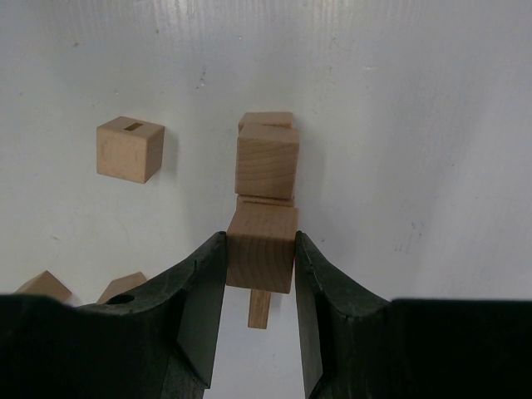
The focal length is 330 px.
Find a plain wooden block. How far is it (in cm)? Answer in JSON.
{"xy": [267, 149], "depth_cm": 15.6}
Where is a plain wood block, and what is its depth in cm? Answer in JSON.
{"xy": [115, 286], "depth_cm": 26.3}
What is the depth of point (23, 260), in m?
0.268
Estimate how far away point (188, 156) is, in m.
0.221
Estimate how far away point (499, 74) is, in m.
0.190
